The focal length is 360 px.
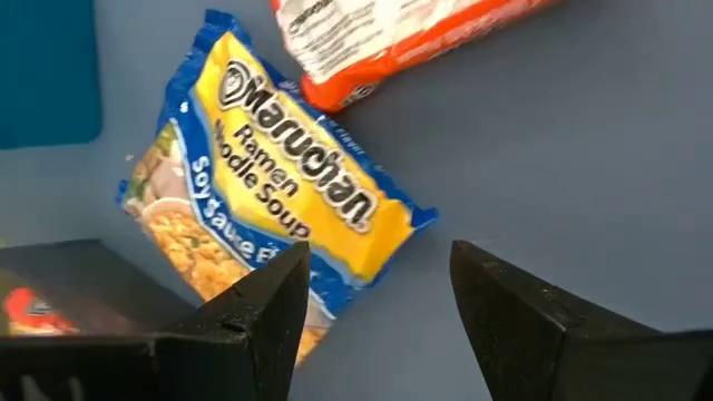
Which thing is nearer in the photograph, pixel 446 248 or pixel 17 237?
pixel 446 248

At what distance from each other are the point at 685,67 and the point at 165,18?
0.772 ft

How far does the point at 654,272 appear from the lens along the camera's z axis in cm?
12.3

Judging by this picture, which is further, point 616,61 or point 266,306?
point 616,61

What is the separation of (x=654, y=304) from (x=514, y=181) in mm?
63

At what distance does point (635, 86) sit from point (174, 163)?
18.9 cm

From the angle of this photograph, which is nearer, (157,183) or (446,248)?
(446,248)

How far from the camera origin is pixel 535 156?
5.29 inches

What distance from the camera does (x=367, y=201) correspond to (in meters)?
0.138

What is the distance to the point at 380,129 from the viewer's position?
158 mm

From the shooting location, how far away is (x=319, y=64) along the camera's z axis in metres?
0.141

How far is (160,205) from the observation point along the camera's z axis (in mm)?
176

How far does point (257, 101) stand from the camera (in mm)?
154

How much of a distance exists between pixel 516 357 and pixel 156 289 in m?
0.220

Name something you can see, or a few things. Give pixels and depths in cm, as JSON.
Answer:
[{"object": "red-orange packet", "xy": [389, 32], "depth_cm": 12.4}]

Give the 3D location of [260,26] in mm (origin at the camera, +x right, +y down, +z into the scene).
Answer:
(-46, -83, 175)

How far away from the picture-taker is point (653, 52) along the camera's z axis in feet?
0.381

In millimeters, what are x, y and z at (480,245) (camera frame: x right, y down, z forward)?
(51, 19, 146)
